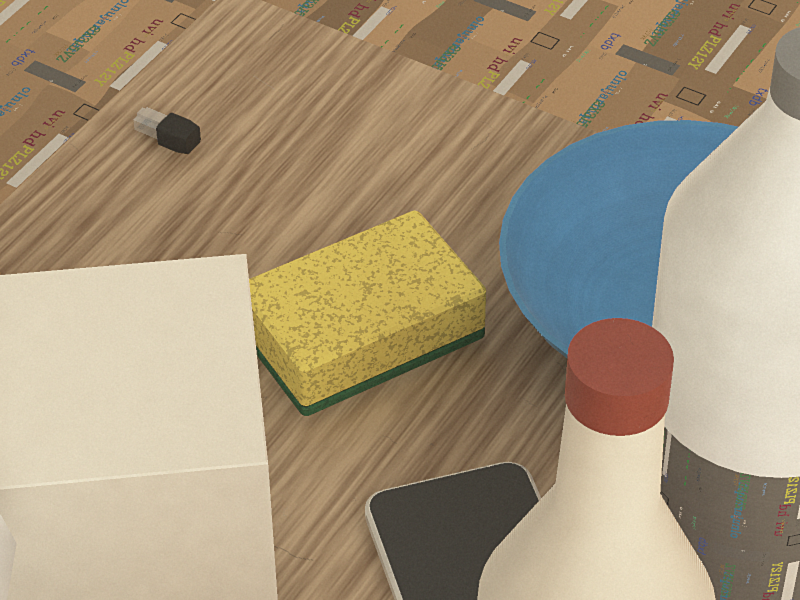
Camera-to-plug near (168, 130) range? -> 114.1 cm.
Camera-to-sponge near (364, 312) range? -> 102.6 cm.
Camera-to-point (135, 127) range? -> 115.5 cm.
